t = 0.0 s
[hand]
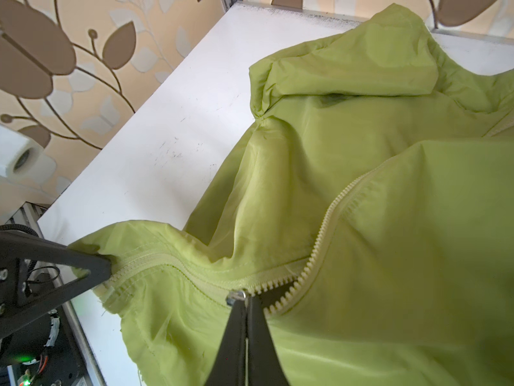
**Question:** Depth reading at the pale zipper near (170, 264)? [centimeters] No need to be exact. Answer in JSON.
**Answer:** {"value_cm": 18}

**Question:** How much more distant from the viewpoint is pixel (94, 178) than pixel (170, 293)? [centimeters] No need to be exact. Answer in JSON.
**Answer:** {"value_cm": 25}

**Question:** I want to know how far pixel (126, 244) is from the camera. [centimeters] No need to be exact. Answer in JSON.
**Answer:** {"value_cm": 19}

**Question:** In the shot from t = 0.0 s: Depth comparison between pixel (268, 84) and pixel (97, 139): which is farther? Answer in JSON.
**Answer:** {"value": "pixel (97, 139)"}

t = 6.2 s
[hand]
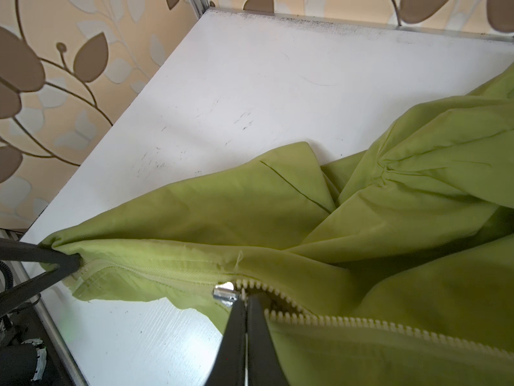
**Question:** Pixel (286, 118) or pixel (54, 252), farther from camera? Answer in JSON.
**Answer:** {"value": "pixel (286, 118)"}

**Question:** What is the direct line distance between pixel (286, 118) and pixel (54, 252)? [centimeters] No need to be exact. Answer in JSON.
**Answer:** {"value_cm": 35}

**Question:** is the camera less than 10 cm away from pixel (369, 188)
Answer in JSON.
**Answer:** {"value": false}

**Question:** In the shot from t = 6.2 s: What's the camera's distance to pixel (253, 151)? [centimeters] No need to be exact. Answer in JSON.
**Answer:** {"value_cm": 36}

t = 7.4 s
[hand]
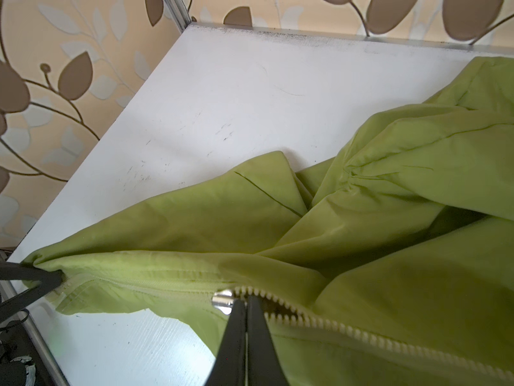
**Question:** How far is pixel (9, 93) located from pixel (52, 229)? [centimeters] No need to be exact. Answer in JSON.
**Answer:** {"value_cm": 26}

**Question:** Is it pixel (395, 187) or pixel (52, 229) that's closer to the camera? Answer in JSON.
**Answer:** {"value": "pixel (395, 187)"}

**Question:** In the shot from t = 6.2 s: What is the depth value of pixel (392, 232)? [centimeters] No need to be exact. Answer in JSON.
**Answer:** {"value_cm": 20}

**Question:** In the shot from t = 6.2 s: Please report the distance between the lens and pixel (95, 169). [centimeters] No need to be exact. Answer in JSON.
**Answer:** {"value_cm": 44}

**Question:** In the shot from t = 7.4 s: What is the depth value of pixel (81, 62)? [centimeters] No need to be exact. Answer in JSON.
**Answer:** {"value_cm": 47}

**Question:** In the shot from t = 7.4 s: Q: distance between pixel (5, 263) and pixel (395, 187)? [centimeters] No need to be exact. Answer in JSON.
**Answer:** {"value_cm": 39}

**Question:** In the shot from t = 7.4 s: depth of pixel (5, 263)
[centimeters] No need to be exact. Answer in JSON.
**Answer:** {"value_cm": 20}

